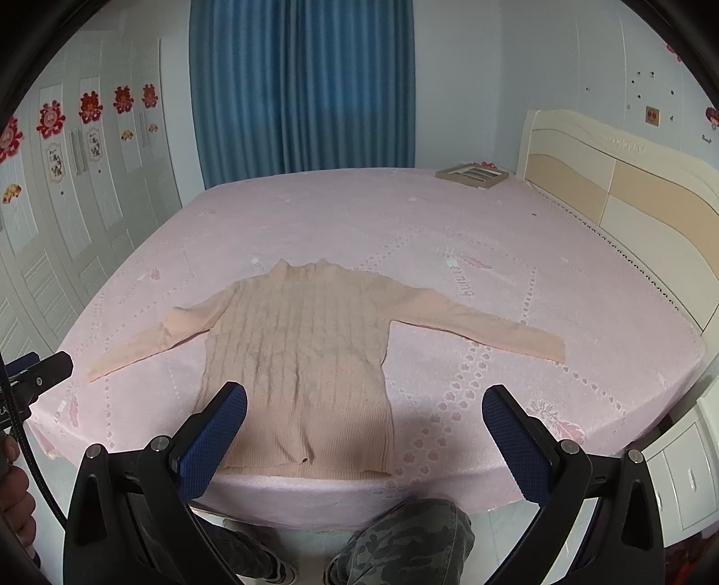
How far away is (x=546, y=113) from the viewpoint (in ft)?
3.71

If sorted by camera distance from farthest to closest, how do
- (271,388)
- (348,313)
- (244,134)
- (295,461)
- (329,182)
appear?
(244,134), (329,182), (348,313), (271,388), (295,461)

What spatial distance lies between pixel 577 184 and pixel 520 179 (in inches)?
23.00

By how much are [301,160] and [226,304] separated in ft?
6.07

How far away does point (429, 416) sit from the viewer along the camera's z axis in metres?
0.39

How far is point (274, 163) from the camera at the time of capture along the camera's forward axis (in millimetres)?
2022

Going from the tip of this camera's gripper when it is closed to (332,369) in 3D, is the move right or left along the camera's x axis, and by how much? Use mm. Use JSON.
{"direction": "left", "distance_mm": 54}

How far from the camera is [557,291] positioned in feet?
2.06

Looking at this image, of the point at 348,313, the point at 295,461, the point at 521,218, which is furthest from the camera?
the point at 521,218

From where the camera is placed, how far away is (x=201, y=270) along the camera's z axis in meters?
0.73

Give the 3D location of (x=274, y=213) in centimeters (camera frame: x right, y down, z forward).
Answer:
(-36.1, -37.0, 103.1)

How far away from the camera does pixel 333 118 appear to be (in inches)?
72.12

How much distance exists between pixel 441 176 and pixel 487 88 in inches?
50.02

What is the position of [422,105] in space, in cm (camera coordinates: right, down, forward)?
(46.4, -161.6, 178.9)

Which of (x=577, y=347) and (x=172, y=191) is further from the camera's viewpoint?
(x=172, y=191)

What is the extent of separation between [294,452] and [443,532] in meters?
0.22

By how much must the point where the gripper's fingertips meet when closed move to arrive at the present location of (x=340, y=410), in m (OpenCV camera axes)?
(-0.037, 0.117, 0.262)

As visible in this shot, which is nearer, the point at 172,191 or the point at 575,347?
the point at 575,347

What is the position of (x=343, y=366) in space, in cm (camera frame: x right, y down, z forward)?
(-3.5, 9.9, 45.2)

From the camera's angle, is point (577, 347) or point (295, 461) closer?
point (295, 461)

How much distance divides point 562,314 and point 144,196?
8.774 feet

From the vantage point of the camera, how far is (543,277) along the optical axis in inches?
26.63

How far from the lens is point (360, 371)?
0.45 metres

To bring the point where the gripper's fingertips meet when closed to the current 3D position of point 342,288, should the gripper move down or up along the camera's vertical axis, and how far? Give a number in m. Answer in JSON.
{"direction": "up", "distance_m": 0.078}

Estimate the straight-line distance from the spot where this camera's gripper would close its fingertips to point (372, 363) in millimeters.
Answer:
340

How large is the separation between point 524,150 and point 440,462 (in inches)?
78.19

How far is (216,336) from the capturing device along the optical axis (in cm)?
51.8
